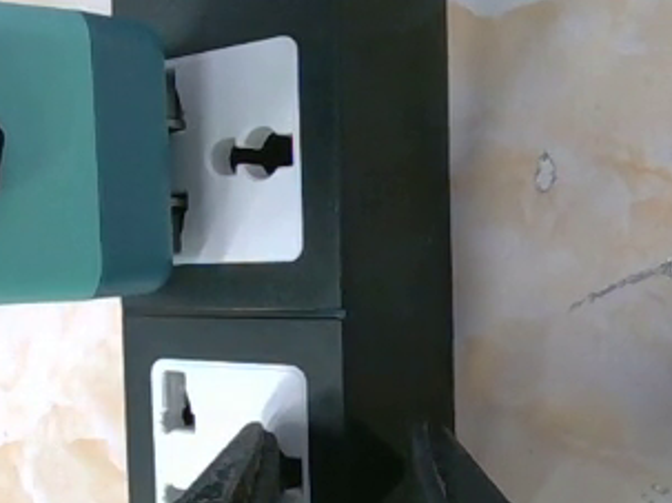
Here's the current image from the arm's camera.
So how far away from us is the surface at <160, 222> in this picture? Roughly is fine.
Answer:
Roughly 146 mm.
Please compute the straight-line distance between the surface at <393, 380> and the surface at <473, 360>. Roughly is fine.
Answer:
Roughly 20 mm.
Quick one: depth of the surface at <473, 360>? Roughly is fine.
Answer:
Roughly 161 mm.
How far is the surface at <393, 380> from where the picture was taken? Roughly is fine.
Answer:
Roughly 147 mm.
what is distance of the surface at <200, 107> to the camera
Roughly is fine.
Answer:
Roughly 155 mm.
Along the viewing direction, how far away is the surface at <322, 298>? Roughly is fine.
Answer:
Roughly 142 mm.
Which is at less depth: the surface at <76, 207> or the surface at <178, 38>?
Answer:
The surface at <76, 207>.
need distance the surface at <160, 222> to the surface at <322, 298>
Roughly is fine.
Answer:
Roughly 27 mm.
